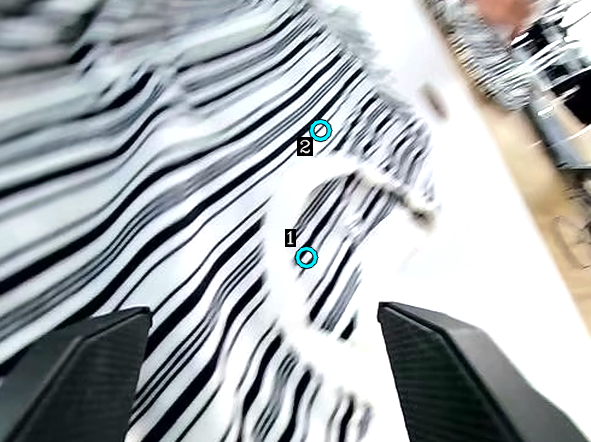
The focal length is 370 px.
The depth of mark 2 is 24.8 centimetres.
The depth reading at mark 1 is 18.9 centimetres.
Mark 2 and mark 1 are 9.7 centimetres apart.
